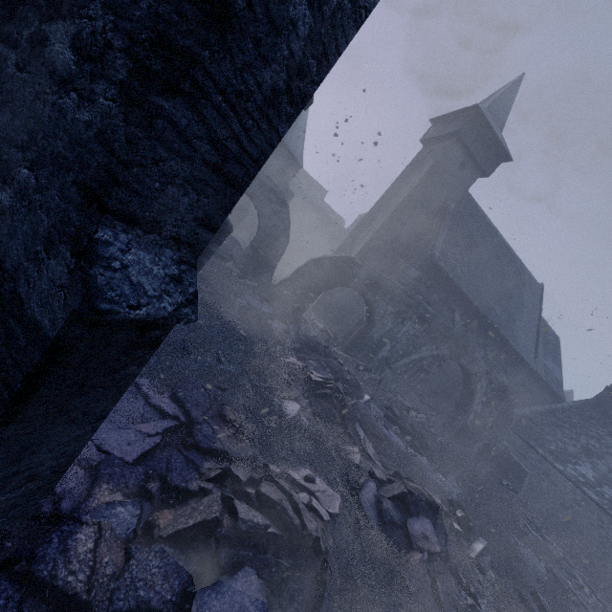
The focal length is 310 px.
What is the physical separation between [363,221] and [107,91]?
2145 centimetres

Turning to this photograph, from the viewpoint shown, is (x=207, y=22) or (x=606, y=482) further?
(x=606, y=482)

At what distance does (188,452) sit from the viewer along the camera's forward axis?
3.24 meters

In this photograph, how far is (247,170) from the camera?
1.65 metres

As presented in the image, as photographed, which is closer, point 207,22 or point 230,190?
point 207,22

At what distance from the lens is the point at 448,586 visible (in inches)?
192

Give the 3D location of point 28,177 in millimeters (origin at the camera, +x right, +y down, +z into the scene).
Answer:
(-1231, -570, 1356)

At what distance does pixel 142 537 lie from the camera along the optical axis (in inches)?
91.4

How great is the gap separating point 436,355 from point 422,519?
35.4 ft

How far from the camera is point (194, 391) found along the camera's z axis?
423cm

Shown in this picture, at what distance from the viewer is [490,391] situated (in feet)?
53.4

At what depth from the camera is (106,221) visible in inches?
49.5

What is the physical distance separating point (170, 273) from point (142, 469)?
2185mm

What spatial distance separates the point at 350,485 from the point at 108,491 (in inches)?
164

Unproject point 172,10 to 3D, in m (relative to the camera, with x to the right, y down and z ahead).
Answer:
(-0.52, -1.16, 1.20)

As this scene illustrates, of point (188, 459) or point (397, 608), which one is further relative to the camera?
point (397, 608)

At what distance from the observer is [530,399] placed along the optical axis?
2472 centimetres

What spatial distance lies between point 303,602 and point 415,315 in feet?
41.8

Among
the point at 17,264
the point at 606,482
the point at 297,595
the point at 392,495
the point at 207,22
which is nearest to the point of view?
the point at 207,22

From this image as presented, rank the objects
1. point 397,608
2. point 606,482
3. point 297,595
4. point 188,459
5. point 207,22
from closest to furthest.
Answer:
point 207,22 → point 297,595 → point 188,459 → point 397,608 → point 606,482

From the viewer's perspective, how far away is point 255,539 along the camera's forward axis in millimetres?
2648

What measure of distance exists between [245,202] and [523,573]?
21797 millimetres

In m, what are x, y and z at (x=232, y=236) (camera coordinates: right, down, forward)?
(-4.25, -4.03, 17.80)
